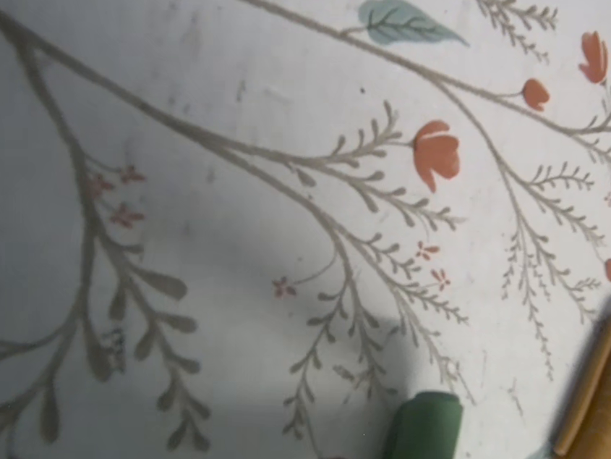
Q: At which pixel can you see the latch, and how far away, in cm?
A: I can't see the latch here.
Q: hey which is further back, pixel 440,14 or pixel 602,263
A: pixel 602,263
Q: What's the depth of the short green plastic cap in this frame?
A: about 9.7 centimeters
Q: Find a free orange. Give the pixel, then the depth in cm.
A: I can't spot any free orange.
